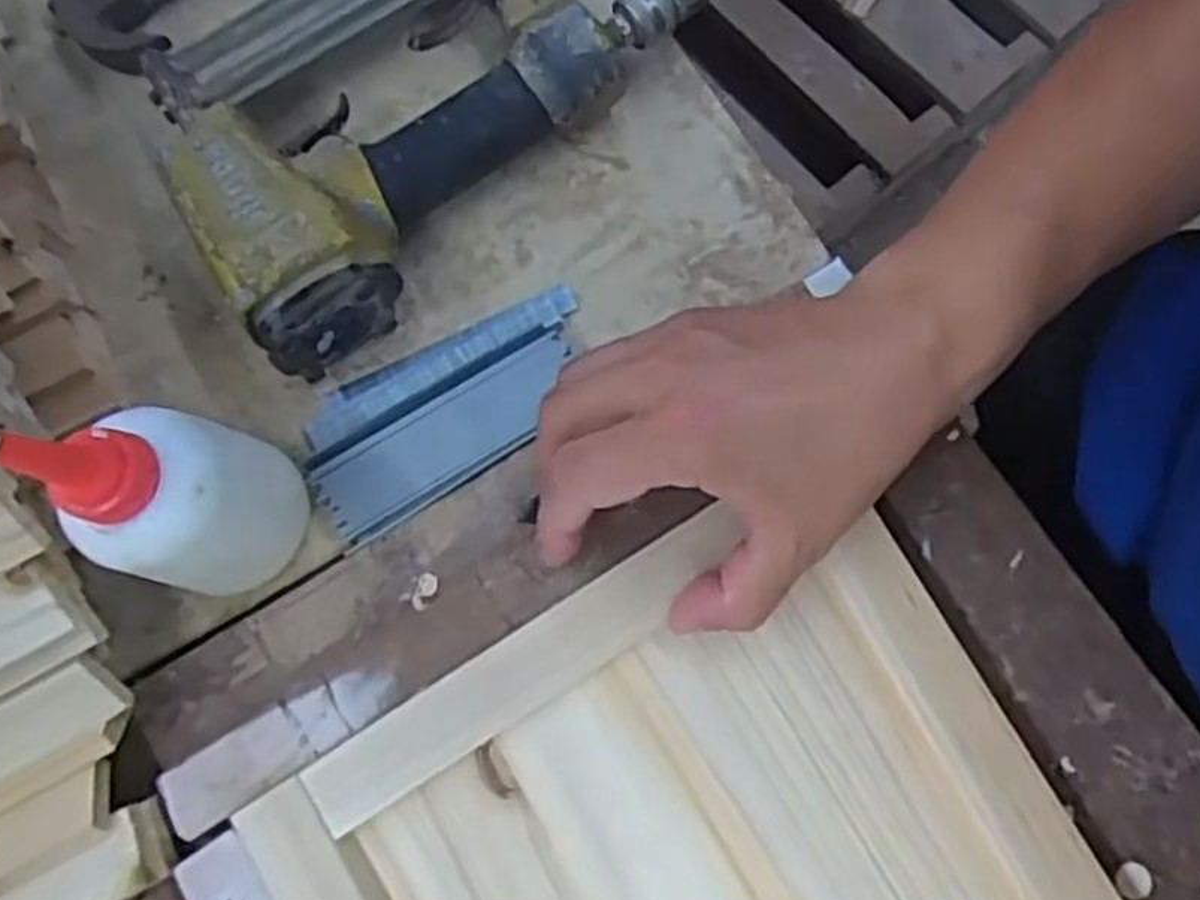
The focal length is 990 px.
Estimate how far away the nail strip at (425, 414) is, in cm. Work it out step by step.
Edge pixels: (307, 467), (578, 307)
Real size ≈ 13.1 cm
Apparent size = sqrt((578 - 307)^2 + (467 - 307)^2) = 315 px
Distance from the camera = focal length * real size / apparent size = 990 * 13.1 / 315 = 41.2 cm
